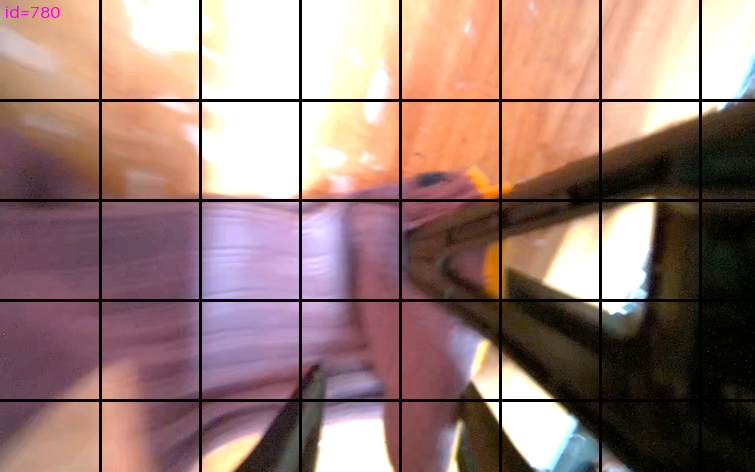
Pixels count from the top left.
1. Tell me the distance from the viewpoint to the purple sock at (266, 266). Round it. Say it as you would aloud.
nine centimetres
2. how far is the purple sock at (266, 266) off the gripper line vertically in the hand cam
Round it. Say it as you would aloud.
up four centimetres
